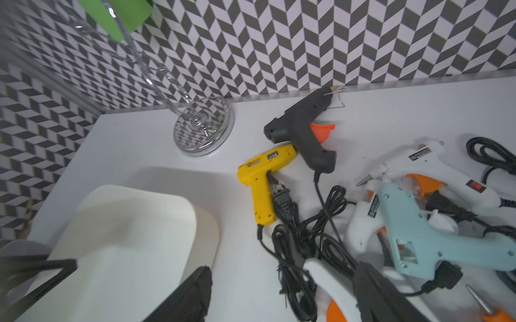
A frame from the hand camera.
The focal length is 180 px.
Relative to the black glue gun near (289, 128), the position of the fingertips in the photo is lower.
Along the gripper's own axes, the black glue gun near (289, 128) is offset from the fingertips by 3.1 cm to the right, 0.5 cm up and 24.4 cm forward.
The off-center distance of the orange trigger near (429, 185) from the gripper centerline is 21.1 cm to the right.
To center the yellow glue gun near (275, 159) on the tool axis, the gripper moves 0.7 cm to the right and 4.3 cm down.
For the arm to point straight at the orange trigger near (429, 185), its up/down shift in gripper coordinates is 4.1 cm down.
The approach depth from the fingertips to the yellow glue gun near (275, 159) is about 22.8 cm.
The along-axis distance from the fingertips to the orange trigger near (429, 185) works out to 14.7 cm.
